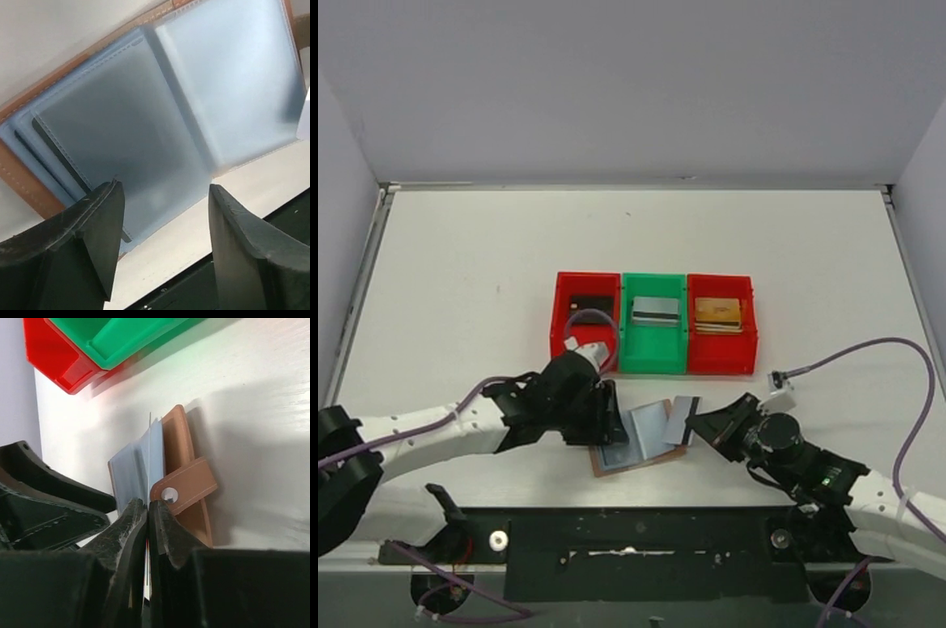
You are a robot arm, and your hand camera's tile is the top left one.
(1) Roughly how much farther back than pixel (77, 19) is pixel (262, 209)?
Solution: 117 mm
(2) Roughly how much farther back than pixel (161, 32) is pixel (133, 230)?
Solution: 32 mm
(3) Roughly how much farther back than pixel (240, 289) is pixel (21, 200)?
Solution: 80 mm
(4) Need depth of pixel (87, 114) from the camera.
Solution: 143 mm
